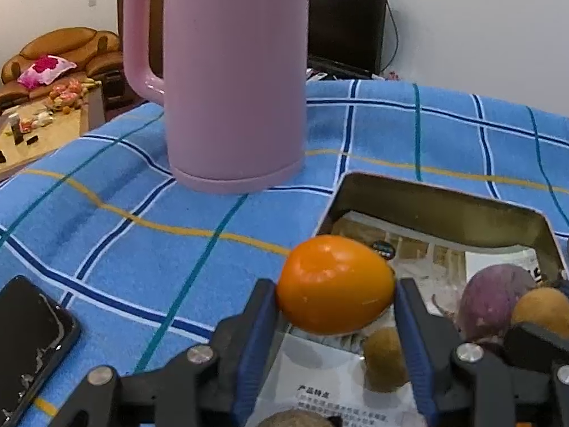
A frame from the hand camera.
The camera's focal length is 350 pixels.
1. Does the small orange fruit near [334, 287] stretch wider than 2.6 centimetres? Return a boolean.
true
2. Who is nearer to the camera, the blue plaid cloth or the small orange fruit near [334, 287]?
That would be the small orange fruit.
